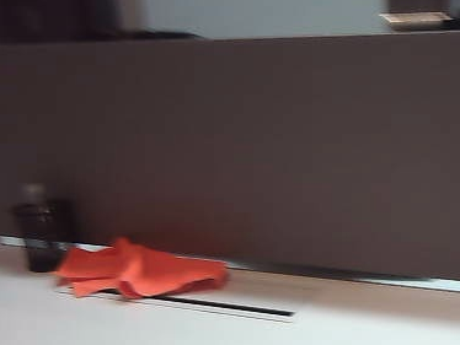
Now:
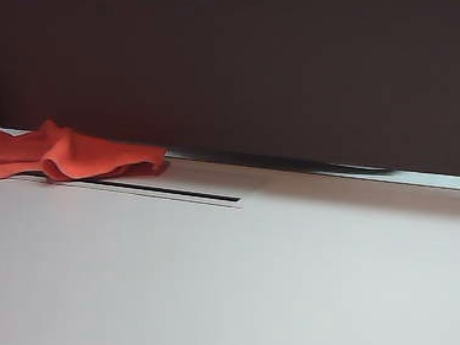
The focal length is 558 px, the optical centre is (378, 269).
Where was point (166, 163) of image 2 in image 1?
[228, 278]
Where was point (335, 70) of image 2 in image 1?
[379, 193]
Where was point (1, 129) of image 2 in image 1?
[81, 245]
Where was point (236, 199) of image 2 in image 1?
[291, 313]
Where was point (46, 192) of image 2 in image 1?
[120, 309]
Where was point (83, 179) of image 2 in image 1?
[153, 297]
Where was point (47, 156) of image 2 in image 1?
[122, 274]
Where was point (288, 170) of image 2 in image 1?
[336, 278]
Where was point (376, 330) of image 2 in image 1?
out of view
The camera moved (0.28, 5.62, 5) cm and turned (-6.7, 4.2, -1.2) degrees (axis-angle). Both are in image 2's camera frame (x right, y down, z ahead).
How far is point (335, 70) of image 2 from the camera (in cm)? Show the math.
Same point in image 1: (379, 193)
Lens distortion: small
Corrected for the turn = (379, 193) rotated by (6.7, -4.2, 1.2) degrees = (340, 124)
Shift in y = 124 - 70 = 54 px
Pixels from centre = 124 - 269 = -145 px
Depth = (focal length × move down - pixels from centre × move ahead) / shift = (558 × 5.62 - (-145) × 5) / 54 = (3135.96 - (-725)) / 54 = 3860.96 / 54 = 71.5 cm
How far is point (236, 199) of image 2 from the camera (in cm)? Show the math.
Same point in image 1: (291, 313)
Lens distortion: small
Corrected for the turn = (291, 313) rotated by (6.7, -4.2, 1.2) degrees = (249, 245)
Shift in y = 245 - 199 = 46 px
Pixels from centre = 245 - 269 = -24 px
Depth = (focal length × move down - pixels from centre × move ahead) / shift = (558 × 5.62 - (-24) × 5) / 46 = (3135.96 - (-120)) / 46 = 3255.96 / 46 = 70.8 cm
